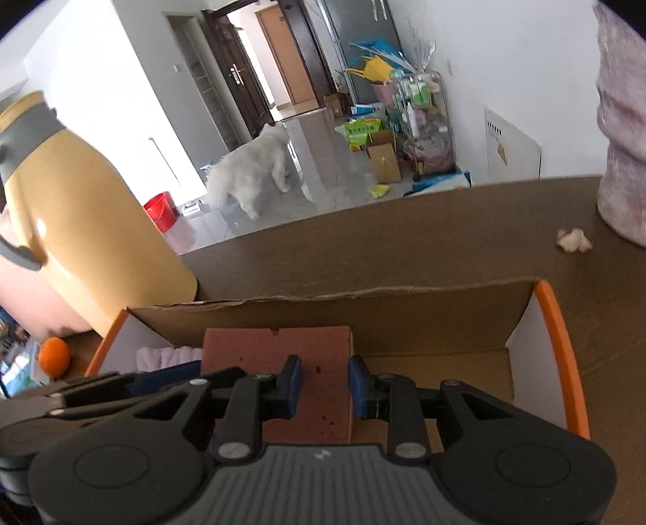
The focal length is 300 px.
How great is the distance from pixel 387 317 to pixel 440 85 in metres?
1.746

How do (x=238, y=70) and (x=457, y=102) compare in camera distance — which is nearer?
(x=457, y=102)

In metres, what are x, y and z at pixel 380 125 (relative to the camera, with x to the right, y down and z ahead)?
(0.457, -1.316, 2.132)

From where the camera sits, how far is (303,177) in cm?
238.6

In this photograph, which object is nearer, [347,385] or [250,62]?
[347,385]

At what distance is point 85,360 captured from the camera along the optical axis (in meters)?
0.330

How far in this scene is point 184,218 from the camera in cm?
260.4

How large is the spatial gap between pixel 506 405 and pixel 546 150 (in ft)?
2.944

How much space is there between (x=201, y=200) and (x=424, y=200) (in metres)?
2.681

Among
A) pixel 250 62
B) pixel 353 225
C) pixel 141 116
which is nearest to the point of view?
pixel 353 225

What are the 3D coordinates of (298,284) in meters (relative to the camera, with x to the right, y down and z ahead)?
(-0.024, -0.005, 0.289)

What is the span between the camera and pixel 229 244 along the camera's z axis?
38.1 cm

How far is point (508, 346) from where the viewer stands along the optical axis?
0.571ft

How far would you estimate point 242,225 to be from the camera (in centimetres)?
214.2

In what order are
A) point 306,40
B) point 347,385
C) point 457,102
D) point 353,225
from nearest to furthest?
point 347,385 → point 353,225 → point 457,102 → point 306,40

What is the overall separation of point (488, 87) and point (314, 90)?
11.641ft

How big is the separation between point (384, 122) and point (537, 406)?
241.5 cm

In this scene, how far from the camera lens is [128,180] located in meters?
2.316

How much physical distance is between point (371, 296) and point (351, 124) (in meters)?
2.446

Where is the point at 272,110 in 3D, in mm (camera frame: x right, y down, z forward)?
(-791, -2754, 3989)

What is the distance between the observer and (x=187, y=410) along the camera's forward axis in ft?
0.246

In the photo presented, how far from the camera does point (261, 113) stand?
3622mm

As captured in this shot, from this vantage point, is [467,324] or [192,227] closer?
[467,324]
